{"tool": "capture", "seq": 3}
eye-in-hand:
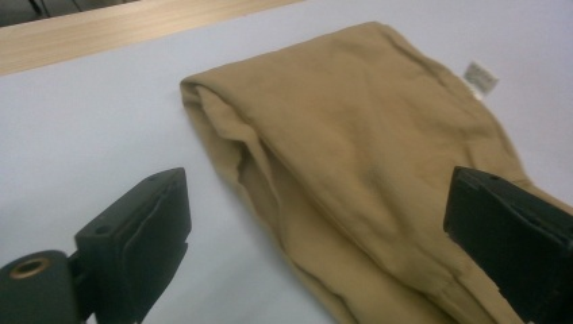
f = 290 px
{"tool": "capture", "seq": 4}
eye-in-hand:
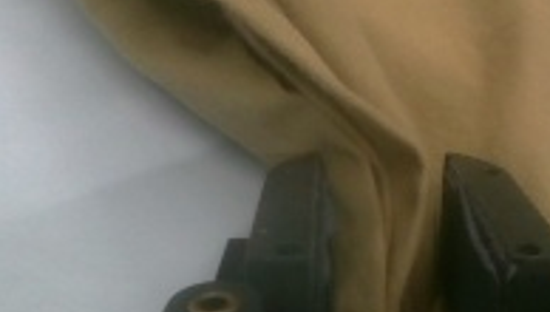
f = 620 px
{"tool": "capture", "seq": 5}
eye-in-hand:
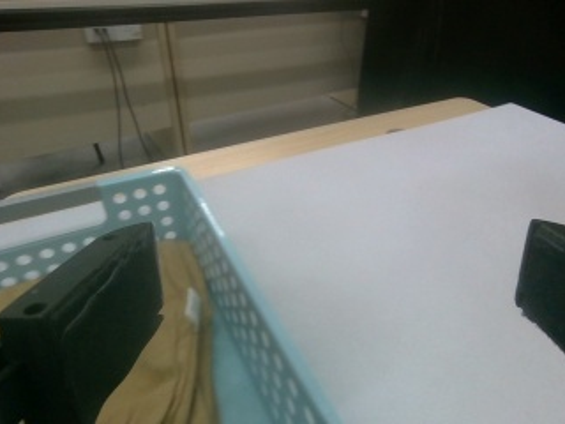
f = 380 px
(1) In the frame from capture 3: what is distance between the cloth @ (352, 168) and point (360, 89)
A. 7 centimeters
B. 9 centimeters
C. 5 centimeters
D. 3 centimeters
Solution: A. 7 centimeters
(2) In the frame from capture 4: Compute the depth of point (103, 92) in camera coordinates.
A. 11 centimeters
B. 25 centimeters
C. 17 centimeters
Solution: A. 11 centimeters
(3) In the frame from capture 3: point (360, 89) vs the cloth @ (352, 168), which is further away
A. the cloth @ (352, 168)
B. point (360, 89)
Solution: B. point (360, 89)
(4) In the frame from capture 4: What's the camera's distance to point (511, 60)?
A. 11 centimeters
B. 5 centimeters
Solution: A. 11 centimeters
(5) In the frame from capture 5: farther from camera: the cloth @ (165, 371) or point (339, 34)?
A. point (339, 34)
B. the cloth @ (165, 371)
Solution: A. point (339, 34)
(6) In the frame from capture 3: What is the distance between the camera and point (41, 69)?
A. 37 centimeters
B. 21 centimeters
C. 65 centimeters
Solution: B. 21 centimeters
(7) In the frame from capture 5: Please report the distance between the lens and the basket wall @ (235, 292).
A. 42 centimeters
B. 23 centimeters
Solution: B. 23 centimeters
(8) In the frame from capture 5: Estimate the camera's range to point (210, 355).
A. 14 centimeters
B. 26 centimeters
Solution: B. 26 centimeters
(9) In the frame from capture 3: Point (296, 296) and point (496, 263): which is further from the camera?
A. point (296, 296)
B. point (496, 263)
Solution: A. point (296, 296)
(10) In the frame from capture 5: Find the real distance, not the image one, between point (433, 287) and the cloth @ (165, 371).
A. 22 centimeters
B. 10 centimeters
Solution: A. 22 centimeters
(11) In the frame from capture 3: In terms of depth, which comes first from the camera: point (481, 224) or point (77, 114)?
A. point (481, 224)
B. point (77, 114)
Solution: A. point (481, 224)
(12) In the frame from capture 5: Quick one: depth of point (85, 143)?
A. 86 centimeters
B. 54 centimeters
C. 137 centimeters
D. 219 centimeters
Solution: C. 137 centimeters
